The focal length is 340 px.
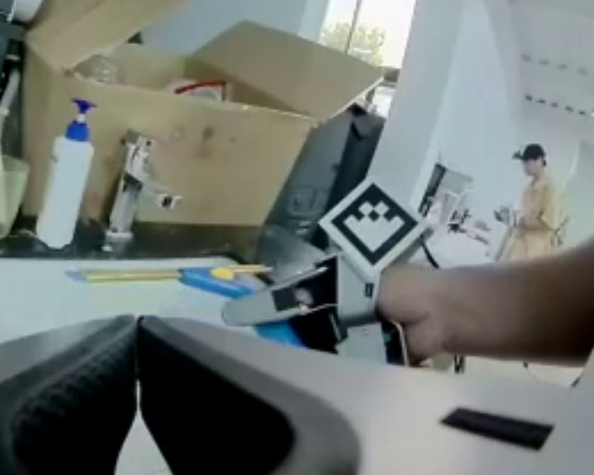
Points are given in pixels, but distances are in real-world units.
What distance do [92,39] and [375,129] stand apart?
168.6 cm

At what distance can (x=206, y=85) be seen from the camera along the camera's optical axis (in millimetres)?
599

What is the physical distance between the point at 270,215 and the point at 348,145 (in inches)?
27.42

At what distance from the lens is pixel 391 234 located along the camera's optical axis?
0.303 metres

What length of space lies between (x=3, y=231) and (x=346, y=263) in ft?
1.291

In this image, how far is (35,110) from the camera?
17.76 inches

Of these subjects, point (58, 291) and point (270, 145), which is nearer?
point (58, 291)

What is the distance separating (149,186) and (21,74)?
0.452 m

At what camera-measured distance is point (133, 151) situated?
449mm

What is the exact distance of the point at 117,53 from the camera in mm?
830

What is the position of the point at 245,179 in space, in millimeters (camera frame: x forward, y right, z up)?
(717, -101, 118)

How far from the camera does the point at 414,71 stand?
5.289 ft

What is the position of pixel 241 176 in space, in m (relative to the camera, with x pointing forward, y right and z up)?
(0.700, -0.108, 0.120)

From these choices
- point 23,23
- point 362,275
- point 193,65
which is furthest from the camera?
point 193,65

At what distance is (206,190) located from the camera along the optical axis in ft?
2.144

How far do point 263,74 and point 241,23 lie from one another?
1.089 feet

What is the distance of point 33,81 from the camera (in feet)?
1.477

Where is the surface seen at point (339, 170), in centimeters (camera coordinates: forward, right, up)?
(182.2, 21.8, 32.8)

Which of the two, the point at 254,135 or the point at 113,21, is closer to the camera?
the point at 113,21

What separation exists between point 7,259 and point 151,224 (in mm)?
297

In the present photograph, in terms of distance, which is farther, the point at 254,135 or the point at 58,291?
the point at 254,135

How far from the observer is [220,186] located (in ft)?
2.205

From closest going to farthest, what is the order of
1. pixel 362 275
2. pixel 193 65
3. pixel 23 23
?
1. pixel 362 275
2. pixel 23 23
3. pixel 193 65
